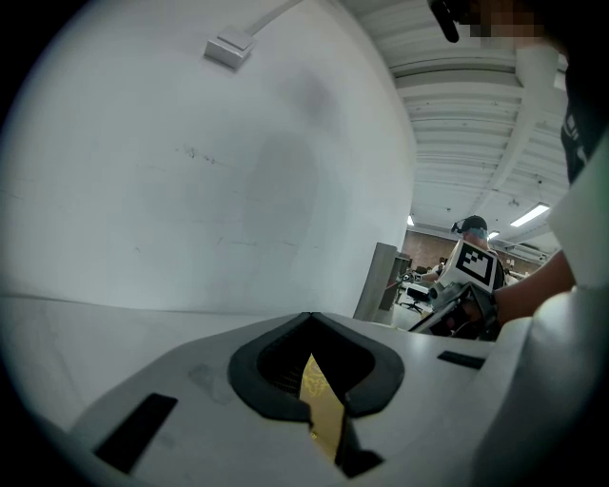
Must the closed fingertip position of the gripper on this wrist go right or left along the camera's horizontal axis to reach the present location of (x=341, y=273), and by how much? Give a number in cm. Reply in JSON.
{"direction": "right", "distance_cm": 14.9}

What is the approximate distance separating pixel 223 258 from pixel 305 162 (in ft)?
1.076

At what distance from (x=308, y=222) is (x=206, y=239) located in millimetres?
278

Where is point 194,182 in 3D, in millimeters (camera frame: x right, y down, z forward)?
(-207, -113, 214)

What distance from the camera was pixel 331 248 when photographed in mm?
545

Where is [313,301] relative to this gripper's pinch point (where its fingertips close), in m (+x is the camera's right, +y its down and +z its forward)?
(0.018, 0.175, 0.431)

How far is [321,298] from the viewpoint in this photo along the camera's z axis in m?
0.574

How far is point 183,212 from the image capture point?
0.696 feet

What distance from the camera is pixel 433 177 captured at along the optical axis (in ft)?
6.729

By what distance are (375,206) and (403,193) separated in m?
0.754

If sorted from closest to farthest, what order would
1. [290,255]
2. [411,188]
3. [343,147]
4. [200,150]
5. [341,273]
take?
[200,150]
[290,255]
[343,147]
[341,273]
[411,188]

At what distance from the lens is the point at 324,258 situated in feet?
1.719

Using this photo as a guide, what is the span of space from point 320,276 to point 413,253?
6224 mm

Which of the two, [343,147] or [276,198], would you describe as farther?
[343,147]

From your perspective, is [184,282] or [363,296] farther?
[363,296]

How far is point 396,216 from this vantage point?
1104 millimetres

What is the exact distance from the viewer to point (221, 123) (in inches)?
8.26

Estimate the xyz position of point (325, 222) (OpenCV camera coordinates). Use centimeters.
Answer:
(6.5, -7.3, 48.5)

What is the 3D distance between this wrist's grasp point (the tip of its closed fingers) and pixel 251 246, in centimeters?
26.0

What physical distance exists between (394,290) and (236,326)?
4.570ft

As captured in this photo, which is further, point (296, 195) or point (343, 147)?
point (343, 147)

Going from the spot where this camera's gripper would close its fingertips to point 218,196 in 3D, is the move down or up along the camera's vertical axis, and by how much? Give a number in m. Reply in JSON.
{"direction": "up", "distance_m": 0.146}

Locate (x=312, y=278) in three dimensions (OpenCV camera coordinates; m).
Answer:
(0.021, 0.126, 0.504)

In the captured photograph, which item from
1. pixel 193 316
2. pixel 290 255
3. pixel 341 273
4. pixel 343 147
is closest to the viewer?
pixel 193 316

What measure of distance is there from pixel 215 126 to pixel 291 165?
19.9cm

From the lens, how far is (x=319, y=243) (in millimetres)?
486

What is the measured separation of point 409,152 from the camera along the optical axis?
1190mm
